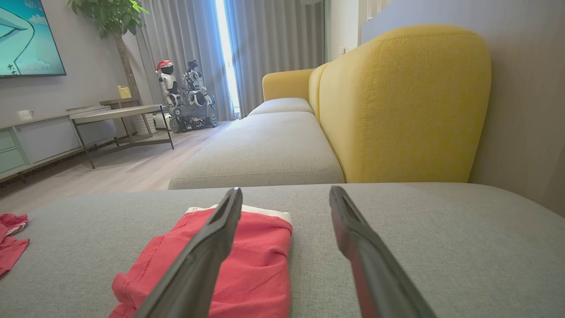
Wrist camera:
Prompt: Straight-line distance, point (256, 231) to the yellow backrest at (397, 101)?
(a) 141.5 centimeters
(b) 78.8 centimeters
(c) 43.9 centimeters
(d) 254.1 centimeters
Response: c

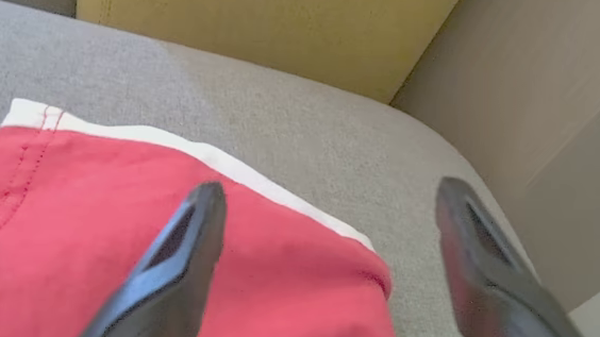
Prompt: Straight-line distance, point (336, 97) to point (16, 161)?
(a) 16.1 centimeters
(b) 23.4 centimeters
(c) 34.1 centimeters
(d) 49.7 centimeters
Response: b

